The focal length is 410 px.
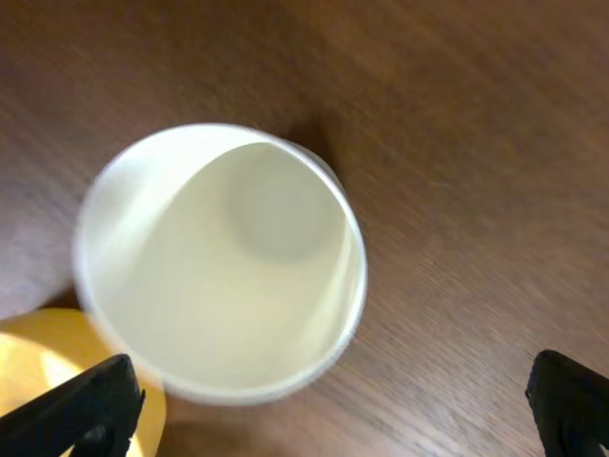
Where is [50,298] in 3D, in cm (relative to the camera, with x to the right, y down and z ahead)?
(-13.1, 3.7, 22.3)

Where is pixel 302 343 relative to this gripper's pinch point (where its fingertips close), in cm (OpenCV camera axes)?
(-0.7, 0.2, 3.4)

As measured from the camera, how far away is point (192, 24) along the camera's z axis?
176mm

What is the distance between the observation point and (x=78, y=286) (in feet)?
0.715

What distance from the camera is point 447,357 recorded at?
19.4 centimetres

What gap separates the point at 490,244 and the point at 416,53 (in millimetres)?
87

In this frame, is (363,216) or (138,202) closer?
(138,202)

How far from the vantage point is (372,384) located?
0.204 metres

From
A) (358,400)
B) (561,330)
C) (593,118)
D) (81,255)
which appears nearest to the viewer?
(81,255)

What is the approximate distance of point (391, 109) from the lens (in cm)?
17.1

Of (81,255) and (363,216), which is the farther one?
(363,216)

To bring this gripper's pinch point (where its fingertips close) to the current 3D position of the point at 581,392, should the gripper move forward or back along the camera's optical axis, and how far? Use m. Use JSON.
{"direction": "back", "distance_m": 0.023}

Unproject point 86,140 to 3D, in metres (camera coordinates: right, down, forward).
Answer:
(-0.100, -0.041, 0.197)

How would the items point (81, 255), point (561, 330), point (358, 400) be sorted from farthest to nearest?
point (358, 400) → point (561, 330) → point (81, 255)

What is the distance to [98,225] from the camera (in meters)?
0.118

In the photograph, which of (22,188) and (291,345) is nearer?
(291,345)

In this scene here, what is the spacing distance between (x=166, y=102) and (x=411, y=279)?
135mm

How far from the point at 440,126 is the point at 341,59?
5.0 centimetres

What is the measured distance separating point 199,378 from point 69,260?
13.0 centimetres

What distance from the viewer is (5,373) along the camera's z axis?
0.775 ft

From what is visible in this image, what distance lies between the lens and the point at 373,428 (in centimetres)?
21.1

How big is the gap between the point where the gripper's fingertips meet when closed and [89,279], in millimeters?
74

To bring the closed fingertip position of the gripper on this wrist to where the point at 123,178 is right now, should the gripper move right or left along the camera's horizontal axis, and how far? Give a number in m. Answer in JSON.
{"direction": "left", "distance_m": 0.054}

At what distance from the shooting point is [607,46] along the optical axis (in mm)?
150

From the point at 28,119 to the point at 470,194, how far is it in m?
0.203

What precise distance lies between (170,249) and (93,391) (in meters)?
0.068

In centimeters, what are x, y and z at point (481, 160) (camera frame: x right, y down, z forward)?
(7.5, -2.9, 16.9)
